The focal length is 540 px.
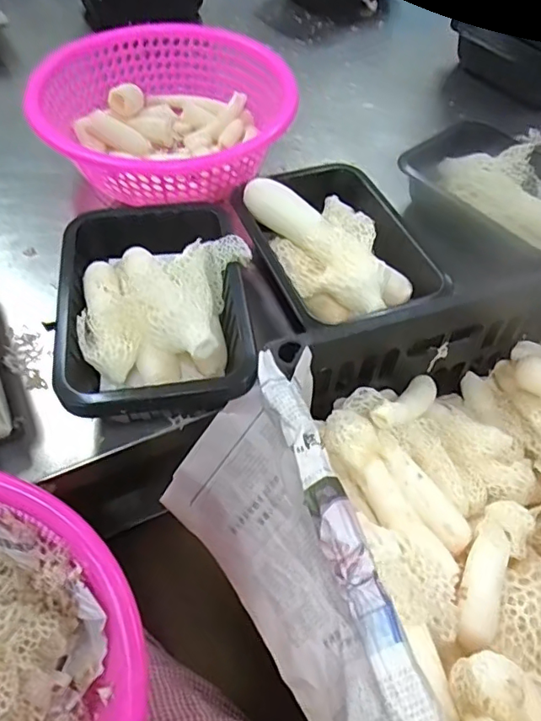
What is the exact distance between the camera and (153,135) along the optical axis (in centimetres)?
65.6

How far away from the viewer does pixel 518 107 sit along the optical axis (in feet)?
2.554

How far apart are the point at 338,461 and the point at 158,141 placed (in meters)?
0.454

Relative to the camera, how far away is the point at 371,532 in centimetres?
40.7

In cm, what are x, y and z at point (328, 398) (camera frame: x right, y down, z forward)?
(5.5, 3.7, 51.2)

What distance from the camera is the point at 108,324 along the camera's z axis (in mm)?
440

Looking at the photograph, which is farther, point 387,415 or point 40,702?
point 387,415

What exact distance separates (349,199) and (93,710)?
526 mm

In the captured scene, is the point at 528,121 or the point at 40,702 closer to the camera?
the point at 40,702

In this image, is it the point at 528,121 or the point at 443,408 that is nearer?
the point at 443,408

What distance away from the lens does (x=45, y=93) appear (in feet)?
1.876

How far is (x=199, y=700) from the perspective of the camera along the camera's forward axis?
0.423m

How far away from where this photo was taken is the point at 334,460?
0.454 meters

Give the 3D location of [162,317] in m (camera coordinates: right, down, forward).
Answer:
(-0.085, -0.033, 0.420)

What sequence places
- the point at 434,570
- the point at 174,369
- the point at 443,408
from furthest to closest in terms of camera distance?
1. the point at 443,408
2. the point at 174,369
3. the point at 434,570

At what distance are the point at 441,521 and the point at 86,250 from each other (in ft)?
1.316

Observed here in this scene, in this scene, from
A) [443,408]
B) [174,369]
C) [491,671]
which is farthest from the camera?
[443,408]

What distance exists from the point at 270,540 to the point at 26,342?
0.289 meters

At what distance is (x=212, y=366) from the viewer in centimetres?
45.9

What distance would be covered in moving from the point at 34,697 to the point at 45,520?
0.392 ft

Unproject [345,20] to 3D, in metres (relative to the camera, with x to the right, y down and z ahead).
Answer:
(0.125, -0.563, 0.889)

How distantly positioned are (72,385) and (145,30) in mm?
466

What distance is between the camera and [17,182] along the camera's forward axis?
2.105 ft
